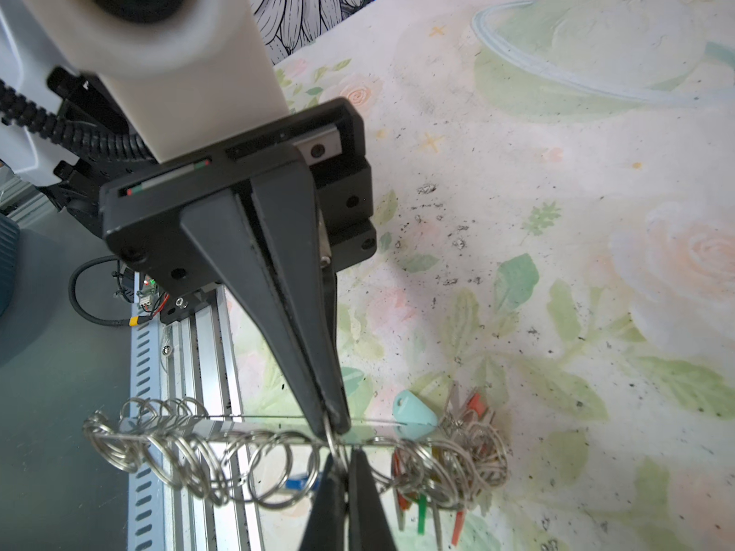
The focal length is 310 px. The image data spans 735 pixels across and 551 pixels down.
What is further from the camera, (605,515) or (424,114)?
(424,114)

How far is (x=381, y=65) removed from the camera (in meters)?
0.436

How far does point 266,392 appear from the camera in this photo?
0.274m

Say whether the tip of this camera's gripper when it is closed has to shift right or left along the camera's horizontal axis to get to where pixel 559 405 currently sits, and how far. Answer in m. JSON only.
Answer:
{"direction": "right", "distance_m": 0.137}

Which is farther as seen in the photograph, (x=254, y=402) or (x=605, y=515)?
(x=254, y=402)

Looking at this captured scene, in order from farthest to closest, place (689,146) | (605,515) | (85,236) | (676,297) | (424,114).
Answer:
1. (85,236)
2. (424,114)
3. (689,146)
4. (676,297)
5. (605,515)

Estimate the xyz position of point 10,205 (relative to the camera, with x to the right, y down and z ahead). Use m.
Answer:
(-0.747, -0.139, 0.600)

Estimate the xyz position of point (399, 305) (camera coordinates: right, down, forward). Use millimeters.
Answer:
(27, 26, 277)

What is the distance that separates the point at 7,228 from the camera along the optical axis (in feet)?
1.628

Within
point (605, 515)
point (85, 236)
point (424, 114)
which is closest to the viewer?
point (605, 515)

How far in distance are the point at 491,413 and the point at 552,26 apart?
40.3 cm

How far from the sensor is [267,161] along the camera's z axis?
0.362 feet

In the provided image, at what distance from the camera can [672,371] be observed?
210 mm

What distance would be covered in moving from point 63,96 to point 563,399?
13.82 inches

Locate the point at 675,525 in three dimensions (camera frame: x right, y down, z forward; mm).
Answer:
(172, 131, 179)

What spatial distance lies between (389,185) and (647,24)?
29.1 cm

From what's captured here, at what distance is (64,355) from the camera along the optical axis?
0.365 meters

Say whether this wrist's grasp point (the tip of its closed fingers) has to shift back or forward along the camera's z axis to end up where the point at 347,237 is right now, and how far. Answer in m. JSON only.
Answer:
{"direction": "forward", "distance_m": 0.059}

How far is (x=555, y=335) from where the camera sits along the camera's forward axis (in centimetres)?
23.6

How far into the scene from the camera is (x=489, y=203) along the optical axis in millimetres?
298

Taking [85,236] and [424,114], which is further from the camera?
[85,236]

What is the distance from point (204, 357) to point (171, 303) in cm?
7.9

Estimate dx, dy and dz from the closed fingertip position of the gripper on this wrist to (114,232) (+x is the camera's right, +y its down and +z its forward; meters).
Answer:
(-0.076, -0.069, 0.005)

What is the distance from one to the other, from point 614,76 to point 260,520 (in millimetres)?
490

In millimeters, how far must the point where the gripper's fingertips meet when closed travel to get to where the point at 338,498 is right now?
22

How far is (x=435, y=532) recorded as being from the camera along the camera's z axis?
20.0cm

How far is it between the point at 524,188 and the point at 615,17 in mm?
219
